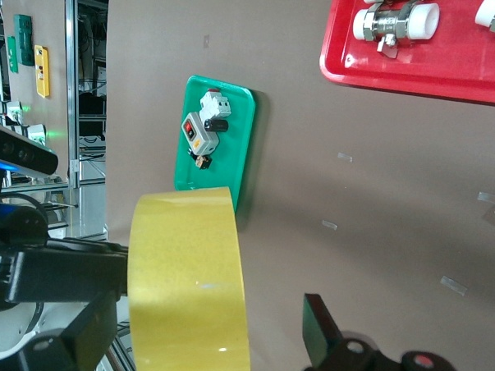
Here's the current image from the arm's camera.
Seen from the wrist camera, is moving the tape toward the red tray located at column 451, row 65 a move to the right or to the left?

right

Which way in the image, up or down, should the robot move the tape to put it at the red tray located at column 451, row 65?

up

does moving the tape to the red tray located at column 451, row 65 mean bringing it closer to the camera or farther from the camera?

farther

